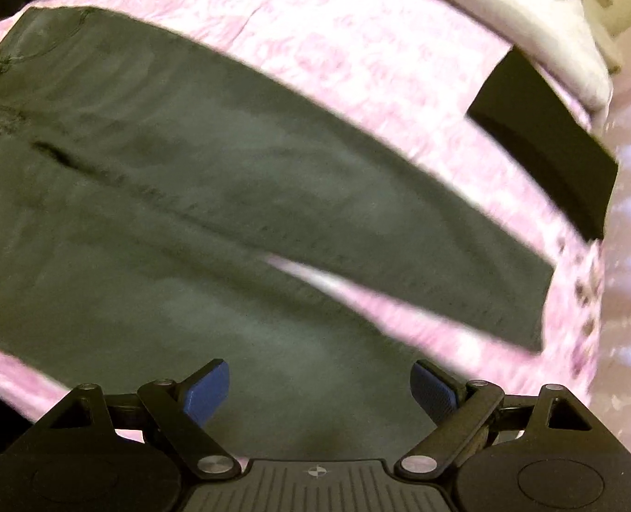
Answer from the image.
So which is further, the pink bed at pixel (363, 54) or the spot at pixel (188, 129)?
The pink bed at pixel (363, 54), I'd say.
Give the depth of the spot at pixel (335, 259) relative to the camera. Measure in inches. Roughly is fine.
14 in from the camera.
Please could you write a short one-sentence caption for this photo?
A robot gripper hovers over a pair of dark trousers laid out flat.
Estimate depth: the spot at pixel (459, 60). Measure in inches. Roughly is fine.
It's about 20 in away.
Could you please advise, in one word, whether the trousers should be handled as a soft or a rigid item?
Soft
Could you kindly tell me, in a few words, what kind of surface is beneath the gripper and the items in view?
A pink and white patterned fabric
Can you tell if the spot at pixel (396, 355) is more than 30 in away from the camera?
no
